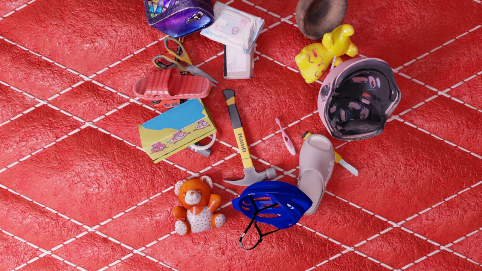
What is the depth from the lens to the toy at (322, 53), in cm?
106.3
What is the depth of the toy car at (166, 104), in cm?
110.7
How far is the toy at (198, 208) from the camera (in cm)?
108.9
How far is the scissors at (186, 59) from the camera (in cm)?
110.5
